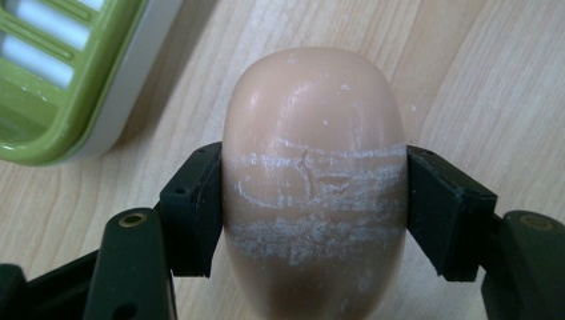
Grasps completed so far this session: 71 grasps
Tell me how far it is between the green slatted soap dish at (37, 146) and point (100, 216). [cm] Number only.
5.3

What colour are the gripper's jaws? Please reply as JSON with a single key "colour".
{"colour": "black"}

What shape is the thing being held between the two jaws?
A rounded oval

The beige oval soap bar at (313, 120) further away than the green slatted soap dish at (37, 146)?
no

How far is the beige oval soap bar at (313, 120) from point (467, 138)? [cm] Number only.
8.9

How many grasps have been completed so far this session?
So far, 71 grasps have been completed this session.

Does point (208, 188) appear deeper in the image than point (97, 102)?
no

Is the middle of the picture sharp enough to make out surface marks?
Yes, fairly sharp

